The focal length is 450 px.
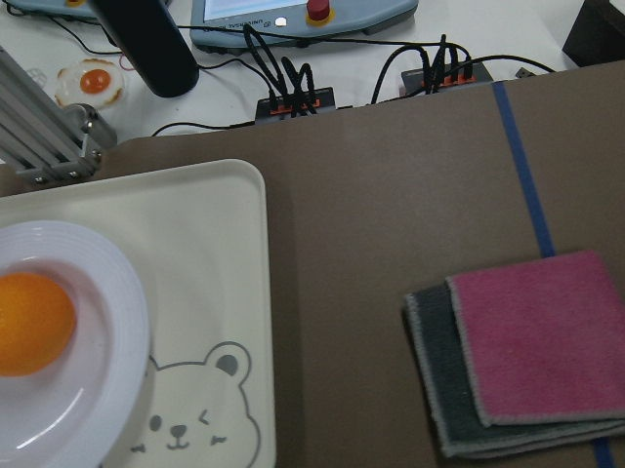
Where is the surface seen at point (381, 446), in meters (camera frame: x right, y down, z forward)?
(0.045, 0.141, 0.297)

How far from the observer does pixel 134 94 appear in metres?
0.611

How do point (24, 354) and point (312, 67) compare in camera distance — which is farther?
point (312, 67)

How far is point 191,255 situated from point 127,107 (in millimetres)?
332

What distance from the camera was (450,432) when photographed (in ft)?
0.923

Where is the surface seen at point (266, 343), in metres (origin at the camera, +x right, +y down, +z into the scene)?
(-0.034, 0.082, 0.330)

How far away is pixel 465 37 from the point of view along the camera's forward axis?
569mm

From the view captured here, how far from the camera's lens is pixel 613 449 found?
0.913ft

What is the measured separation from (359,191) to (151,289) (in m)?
0.188

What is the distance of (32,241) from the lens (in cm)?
39.7

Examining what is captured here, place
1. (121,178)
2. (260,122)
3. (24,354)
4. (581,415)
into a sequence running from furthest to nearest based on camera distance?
1. (260,122)
2. (121,178)
3. (24,354)
4. (581,415)

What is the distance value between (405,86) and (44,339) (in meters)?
0.450

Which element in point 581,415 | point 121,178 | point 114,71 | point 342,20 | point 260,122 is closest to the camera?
point 581,415

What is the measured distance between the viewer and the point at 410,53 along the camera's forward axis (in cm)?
57.2

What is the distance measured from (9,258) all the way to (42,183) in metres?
0.073

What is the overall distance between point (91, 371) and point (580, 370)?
345 millimetres

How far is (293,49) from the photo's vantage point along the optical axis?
0.594 meters

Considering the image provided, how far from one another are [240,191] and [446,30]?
37.5 cm

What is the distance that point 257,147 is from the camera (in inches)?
16.11

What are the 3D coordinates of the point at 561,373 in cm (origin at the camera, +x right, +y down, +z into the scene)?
(15.9, 9.1, 28.7)

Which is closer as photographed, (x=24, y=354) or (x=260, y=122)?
(x=24, y=354)

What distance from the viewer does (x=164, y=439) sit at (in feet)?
1.034

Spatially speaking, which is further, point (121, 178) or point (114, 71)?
point (114, 71)
